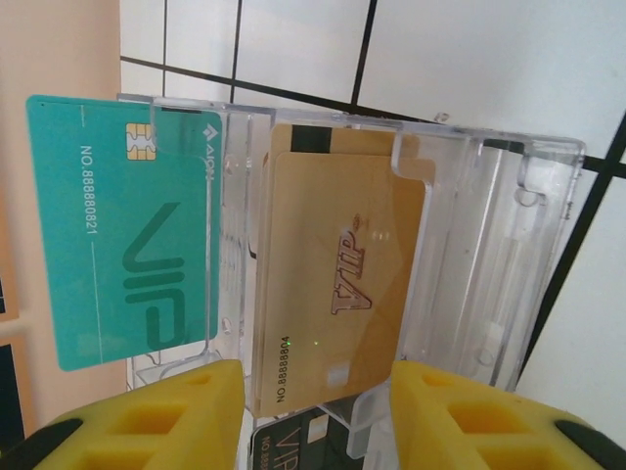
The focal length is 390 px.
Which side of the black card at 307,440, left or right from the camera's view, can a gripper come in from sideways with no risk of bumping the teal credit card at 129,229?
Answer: right
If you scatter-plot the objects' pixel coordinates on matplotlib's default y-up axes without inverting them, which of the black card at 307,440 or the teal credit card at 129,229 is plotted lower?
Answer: the teal credit card
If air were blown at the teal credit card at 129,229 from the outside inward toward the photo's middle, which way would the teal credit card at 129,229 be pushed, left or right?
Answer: right
